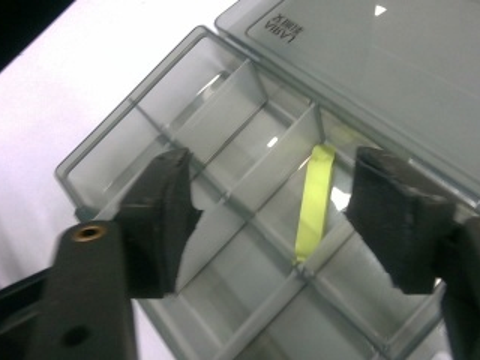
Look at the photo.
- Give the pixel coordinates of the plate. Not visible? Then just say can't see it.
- can't see it
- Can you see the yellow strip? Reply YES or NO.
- YES.
